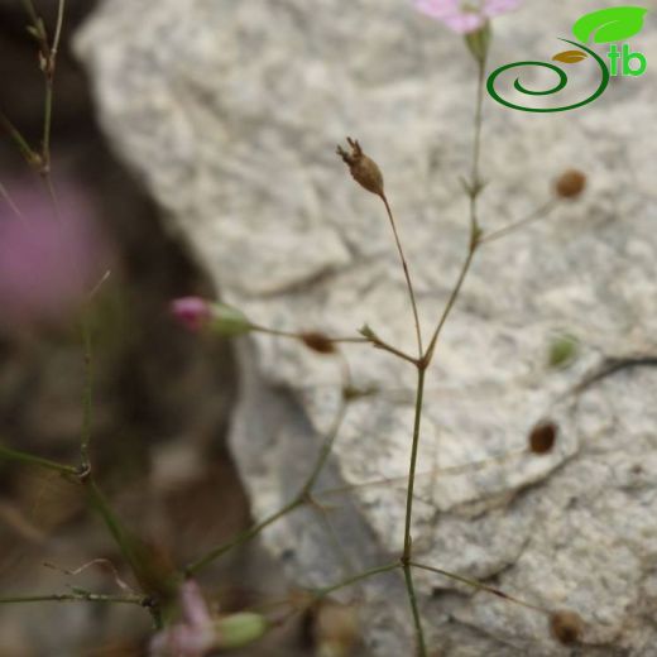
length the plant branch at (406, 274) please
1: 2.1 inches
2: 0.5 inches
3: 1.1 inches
2
